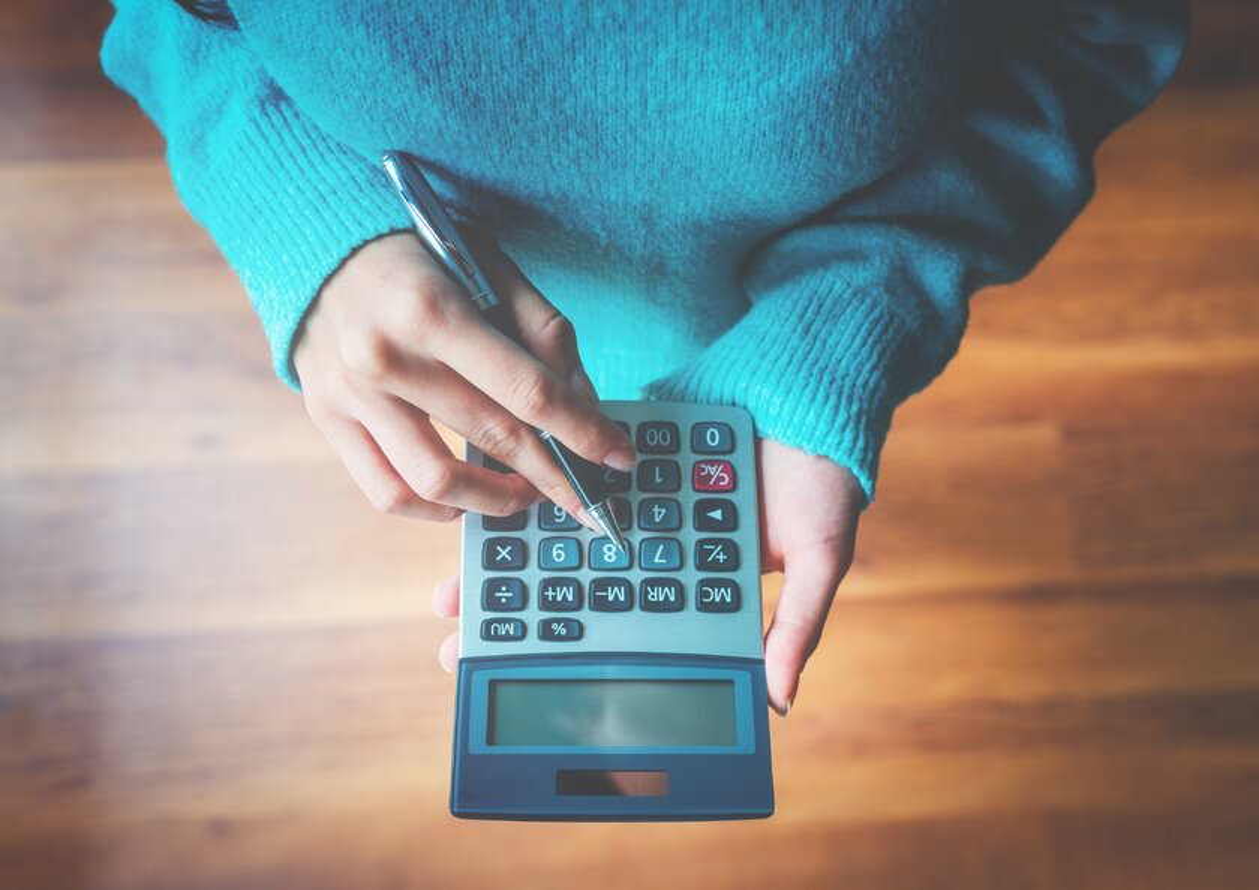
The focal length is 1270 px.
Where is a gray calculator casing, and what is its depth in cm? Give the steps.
Pixel: (622, 654)
Endpoints: (550, 818), (733, 408)
Size in the image = √((733 − 550)² + (818 − 408)²) = 449 px
Physical size ≈ 14.2 cm
Distance from the camera = focal length × physical size / size in the image = 1270 × 14.2 / 449 = 40.2 cm
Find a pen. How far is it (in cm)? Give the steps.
Pixel: (498, 319)
Endpoints: (393, 152), (627, 550)
Size in the image = √((627 − 393)² + (550 − 152)²) = 462 px
Physical size ≈ 13.3 cm
Distance from the camera = focal length × physical size / size in the image = 1270 × 13.3 / 462 = 36.6 cm
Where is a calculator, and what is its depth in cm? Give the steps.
Pixel: (621, 639)
Endpoints: (558, 818), (702, 405)
Size in the image = √((702 − 558)² + (818 − 405)²) = 437 px
Physical size ≈ 13.9 cm
Distance from the camera = focal length × physical size / size in the image = 1270 × 13.9 / 437 = 40.4 cm
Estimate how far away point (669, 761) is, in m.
0.392
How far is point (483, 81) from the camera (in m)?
0.337
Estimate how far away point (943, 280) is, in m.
0.405
